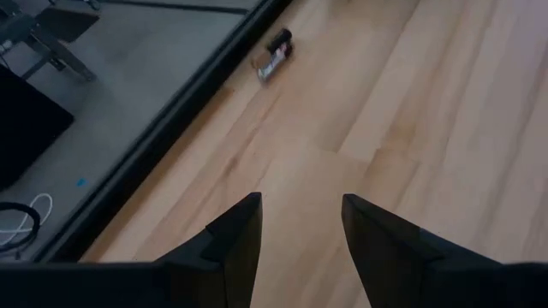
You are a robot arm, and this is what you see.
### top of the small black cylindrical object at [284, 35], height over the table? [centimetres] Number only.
1.6

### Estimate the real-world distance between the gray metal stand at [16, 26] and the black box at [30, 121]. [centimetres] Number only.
75.6

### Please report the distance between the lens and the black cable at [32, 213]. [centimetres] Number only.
134.0

